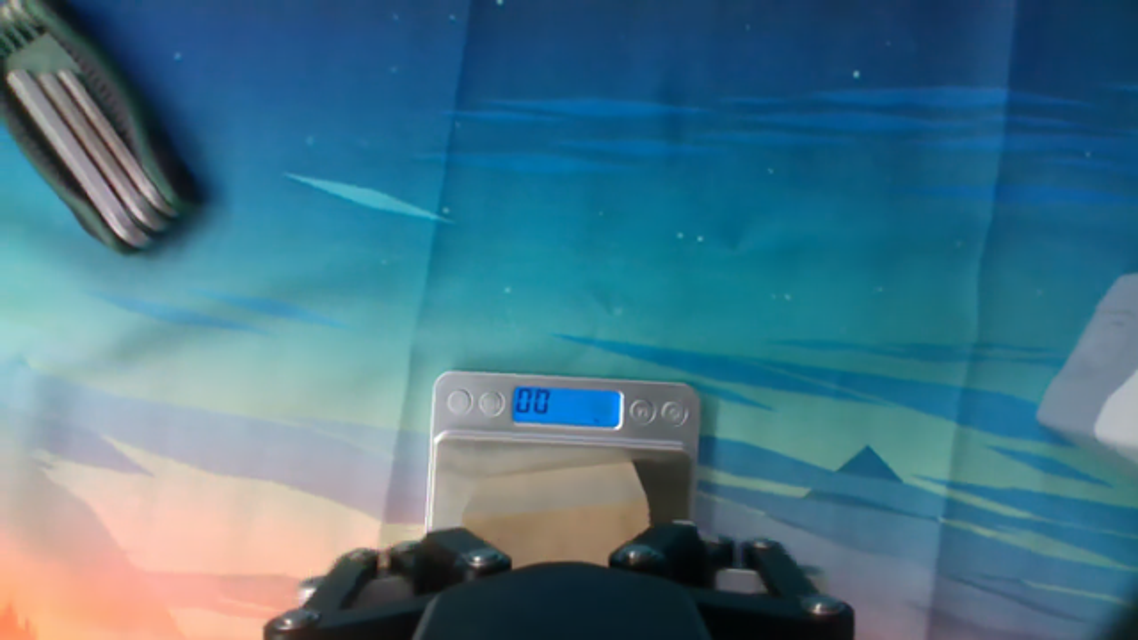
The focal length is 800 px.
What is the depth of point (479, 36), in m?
0.32
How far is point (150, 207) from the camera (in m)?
0.31
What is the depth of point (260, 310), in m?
0.32
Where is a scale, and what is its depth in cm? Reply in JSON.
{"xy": [527, 427], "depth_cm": 31.4}
